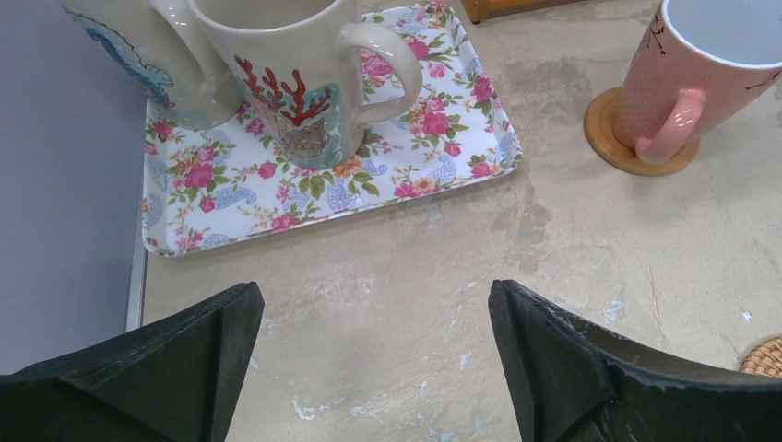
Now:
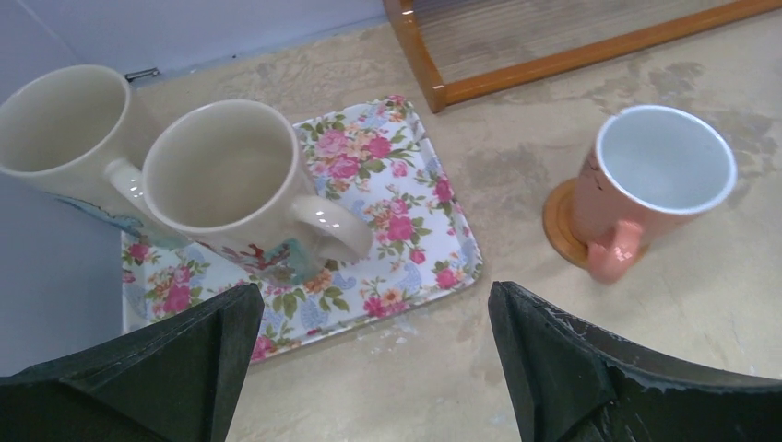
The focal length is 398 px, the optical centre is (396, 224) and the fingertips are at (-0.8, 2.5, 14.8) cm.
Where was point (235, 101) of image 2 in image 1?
out of view
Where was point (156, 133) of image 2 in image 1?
out of view
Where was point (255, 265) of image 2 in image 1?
[291, 114]
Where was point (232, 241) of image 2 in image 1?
[277, 59]
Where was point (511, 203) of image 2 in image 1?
[551, 109]
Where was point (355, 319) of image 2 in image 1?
[385, 202]
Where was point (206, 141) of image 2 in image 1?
out of view
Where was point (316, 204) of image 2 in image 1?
[367, 34]
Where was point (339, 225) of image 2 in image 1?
[393, 55]
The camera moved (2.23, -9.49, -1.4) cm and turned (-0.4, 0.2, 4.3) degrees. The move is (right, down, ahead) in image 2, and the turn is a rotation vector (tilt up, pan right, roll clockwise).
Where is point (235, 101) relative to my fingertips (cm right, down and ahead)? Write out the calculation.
In image 1: out of view, so can't triangulate
Depth: about 24.6 cm
Right of the camera: about -10.1 cm
Down from the camera: about -7.7 cm
Offset = (right, down, depth) - fingertips = (-10.1, -7.7, 24.6) - (-0.8, 2.5, 14.8) = (-9.3, -10.2, 9.8) cm
Between the fingers? no
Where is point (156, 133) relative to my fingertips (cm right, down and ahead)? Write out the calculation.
In image 1: out of view, so can't triangulate
Depth: about 28.4 cm
Right of the camera: about -17.4 cm
Down from the camera: about -6.6 cm
Offset = (right, down, depth) - fingertips = (-17.4, -6.6, 28.4) - (-0.8, 2.5, 14.8) = (-16.6, -9.1, 13.6) cm
Between the fingers? no
